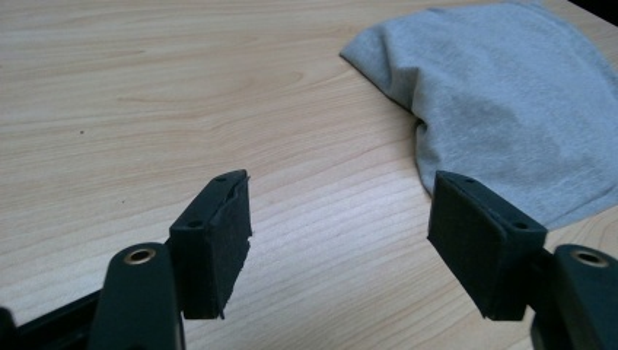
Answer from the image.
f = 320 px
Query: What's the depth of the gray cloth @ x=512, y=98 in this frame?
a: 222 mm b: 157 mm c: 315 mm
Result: a: 222 mm
